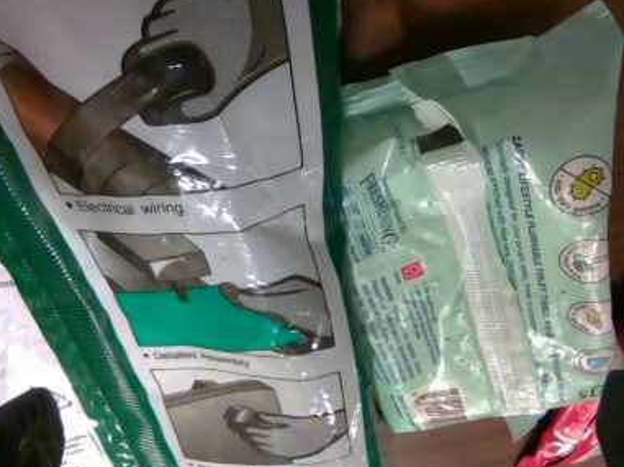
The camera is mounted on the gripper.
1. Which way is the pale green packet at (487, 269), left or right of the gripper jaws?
right
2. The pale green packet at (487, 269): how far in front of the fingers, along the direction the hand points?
That'd be 0.042 m.
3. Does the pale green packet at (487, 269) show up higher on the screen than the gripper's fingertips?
Yes.
